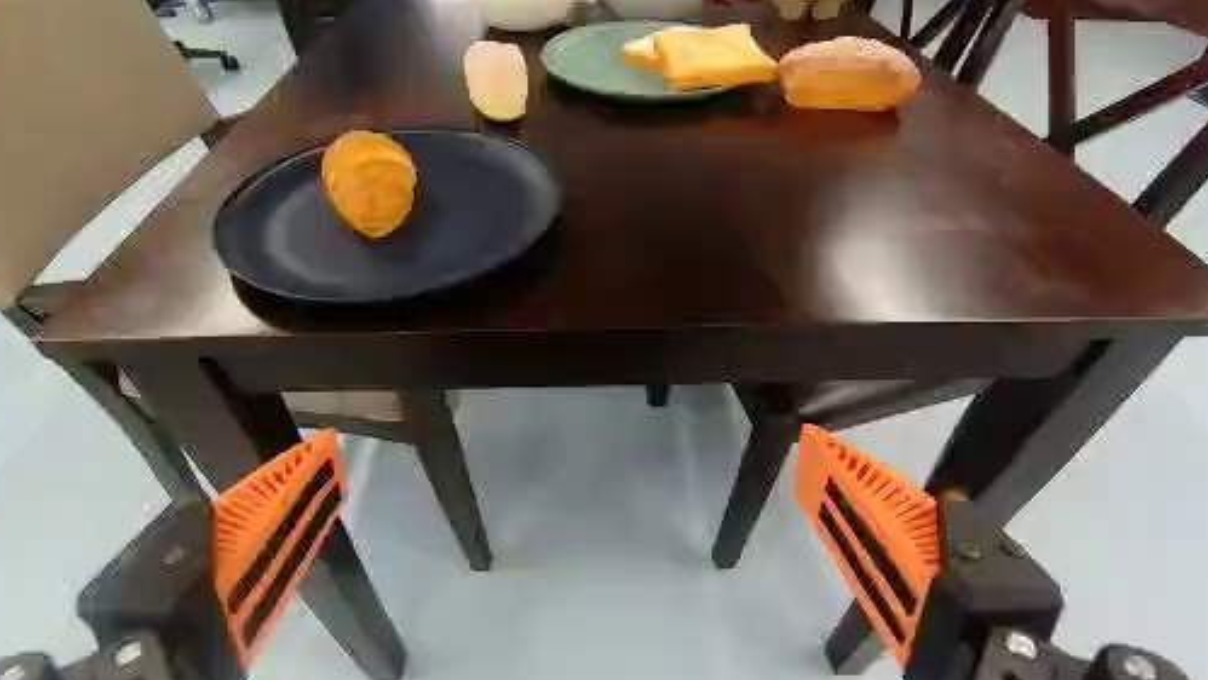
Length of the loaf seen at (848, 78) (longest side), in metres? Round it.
0.13 metres
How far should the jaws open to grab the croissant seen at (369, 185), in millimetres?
66 millimetres
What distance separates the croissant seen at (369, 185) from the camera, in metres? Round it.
0.41 metres
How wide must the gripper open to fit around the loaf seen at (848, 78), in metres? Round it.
0.07 metres
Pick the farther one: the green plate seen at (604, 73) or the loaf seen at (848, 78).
the green plate
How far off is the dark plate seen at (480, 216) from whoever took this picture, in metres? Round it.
0.43 metres
